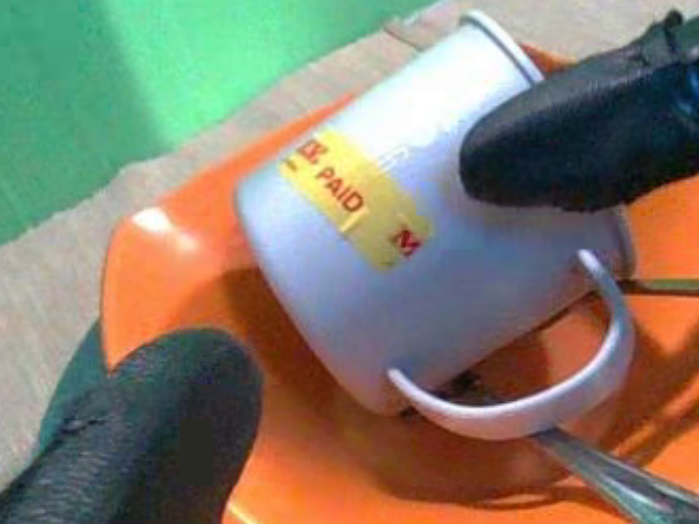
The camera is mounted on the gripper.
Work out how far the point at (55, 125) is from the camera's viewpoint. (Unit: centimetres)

I'd estimate 38.2 centimetres.

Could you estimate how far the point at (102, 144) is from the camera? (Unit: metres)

0.399 metres from the camera.

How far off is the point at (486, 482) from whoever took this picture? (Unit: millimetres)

Its depth is about 209 millimetres.

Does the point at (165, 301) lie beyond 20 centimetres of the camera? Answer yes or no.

yes

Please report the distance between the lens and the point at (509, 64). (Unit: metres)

I'd estimate 0.206 metres.

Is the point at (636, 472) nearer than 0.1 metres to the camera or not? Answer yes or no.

no

